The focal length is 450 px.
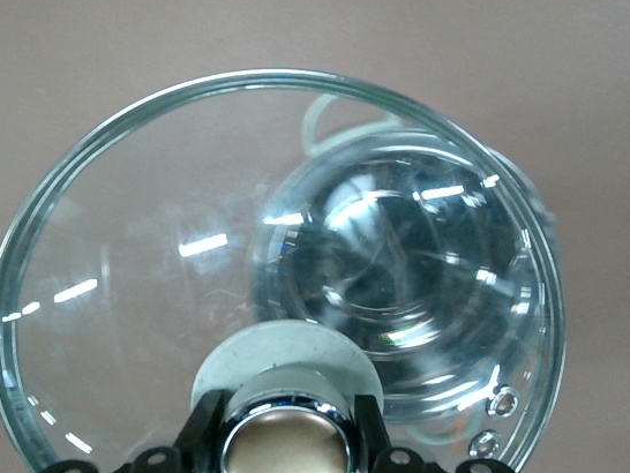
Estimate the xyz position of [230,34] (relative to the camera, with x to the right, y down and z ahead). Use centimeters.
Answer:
(-8.2, -19.5, 43.4)

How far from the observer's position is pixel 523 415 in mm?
200

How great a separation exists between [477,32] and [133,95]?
0.34m

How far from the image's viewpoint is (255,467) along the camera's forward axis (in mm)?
135

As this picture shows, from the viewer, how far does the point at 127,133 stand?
6.95 inches

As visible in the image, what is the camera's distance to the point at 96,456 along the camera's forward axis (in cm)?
32.0

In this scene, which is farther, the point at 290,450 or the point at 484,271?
the point at 484,271

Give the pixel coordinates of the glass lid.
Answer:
(151, 267)

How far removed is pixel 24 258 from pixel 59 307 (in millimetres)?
178

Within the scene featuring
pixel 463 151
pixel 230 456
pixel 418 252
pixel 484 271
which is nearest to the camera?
pixel 230 456

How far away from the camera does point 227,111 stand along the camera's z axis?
0.40 metres

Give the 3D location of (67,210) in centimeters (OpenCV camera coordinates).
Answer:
(-19.0, -2.0, 34.3)

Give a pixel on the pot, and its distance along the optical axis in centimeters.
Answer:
(394, 267), 27.4 centimeters

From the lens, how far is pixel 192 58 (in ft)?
1.44

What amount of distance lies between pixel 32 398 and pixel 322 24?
0.39m

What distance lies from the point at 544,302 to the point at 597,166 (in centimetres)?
33.9

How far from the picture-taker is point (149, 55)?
437mm

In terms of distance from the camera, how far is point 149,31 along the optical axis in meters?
0.43

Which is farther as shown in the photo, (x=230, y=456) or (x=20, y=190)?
(x=20, y=190)
